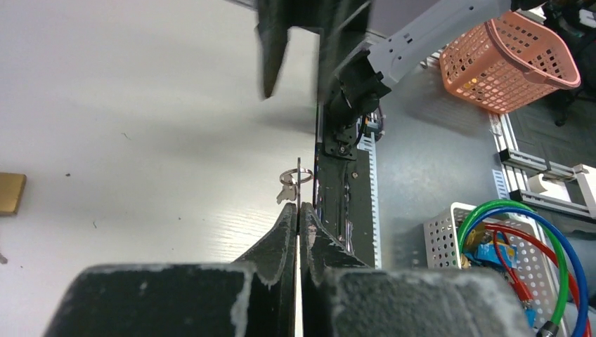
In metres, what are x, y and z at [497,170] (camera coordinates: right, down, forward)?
(0.482, 0.003, 0.747)

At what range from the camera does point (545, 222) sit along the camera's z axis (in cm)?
53.7

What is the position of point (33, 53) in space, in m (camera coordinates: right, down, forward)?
(-0.407, -0.176, 0.455)

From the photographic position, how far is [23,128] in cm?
41.0

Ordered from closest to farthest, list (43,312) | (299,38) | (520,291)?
1. (43,312)
2. (520,291)
3. (299,38)

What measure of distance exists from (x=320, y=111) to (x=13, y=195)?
482mm

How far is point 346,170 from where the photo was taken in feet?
1.88

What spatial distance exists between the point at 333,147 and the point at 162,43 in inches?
14.34

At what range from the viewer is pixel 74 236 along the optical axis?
382mm

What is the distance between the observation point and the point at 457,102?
802 mm

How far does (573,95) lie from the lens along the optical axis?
9.048 feet

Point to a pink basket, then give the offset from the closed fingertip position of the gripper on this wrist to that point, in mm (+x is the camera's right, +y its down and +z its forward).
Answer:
[507,59], offset (446, -258, 502)

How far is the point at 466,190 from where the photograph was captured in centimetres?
67.8

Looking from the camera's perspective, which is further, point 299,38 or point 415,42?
point 299,38

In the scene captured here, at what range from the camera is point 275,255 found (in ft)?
0.28

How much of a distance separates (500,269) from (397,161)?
0.28m

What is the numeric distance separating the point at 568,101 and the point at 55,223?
3644 millimetres

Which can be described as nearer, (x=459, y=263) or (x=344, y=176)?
(x=459, y=263)

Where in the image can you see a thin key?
[298, 184]
